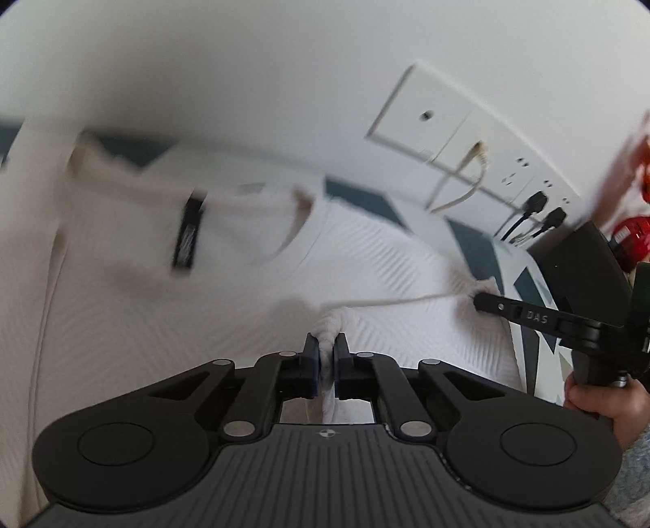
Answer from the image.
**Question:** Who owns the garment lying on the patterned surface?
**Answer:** The photo can't show who owns the garment, so I can't tell.

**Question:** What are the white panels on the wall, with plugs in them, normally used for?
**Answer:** Supplying electrical power or connections

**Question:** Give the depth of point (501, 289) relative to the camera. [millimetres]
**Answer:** approximately 377 mm

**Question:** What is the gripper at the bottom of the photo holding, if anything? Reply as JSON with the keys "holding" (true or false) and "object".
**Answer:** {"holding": true, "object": "white textured fabric"}

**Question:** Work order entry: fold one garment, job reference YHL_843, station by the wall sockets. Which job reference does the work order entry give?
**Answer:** The job reference given is YHL_843.

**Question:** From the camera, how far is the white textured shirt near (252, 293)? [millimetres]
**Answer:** approximately 206 mm

